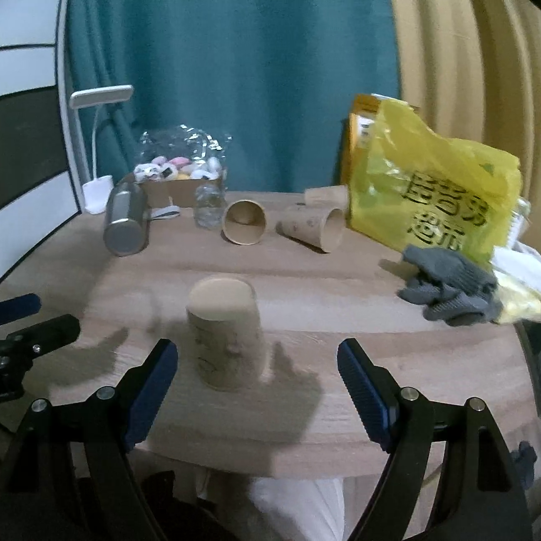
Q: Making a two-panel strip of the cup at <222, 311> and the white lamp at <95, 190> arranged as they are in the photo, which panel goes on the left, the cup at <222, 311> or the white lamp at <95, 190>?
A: The white lamp
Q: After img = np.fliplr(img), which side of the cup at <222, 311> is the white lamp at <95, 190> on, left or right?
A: Right
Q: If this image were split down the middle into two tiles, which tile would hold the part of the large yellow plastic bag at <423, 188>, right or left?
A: Right
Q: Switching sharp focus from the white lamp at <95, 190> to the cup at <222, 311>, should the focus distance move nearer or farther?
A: Nearer
